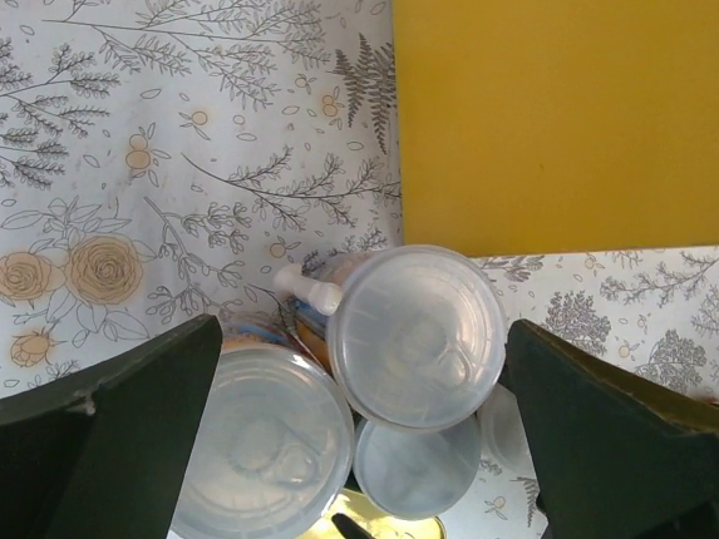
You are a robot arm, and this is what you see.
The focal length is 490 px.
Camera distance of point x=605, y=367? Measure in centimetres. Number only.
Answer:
10.2
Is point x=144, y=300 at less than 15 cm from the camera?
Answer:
No
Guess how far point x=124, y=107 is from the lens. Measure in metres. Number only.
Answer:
0.276
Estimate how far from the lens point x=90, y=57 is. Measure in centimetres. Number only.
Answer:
27.2
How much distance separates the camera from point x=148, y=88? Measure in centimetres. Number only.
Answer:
28.0
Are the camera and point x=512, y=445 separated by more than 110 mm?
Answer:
Yes
